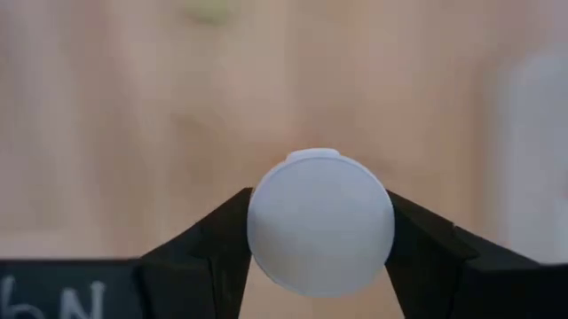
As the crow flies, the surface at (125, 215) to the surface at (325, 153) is 13.6 centimeters.
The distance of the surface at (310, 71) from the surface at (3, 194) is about 18.6 centimeters.
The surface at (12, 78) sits 14.8 centimeters from the camera.
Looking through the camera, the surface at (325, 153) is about 8.9 centimeters away.
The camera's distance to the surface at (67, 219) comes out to 16.1 centimeters.
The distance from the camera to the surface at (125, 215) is 16.7 centimeters.
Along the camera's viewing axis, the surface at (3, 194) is 15.3 centimeters out.
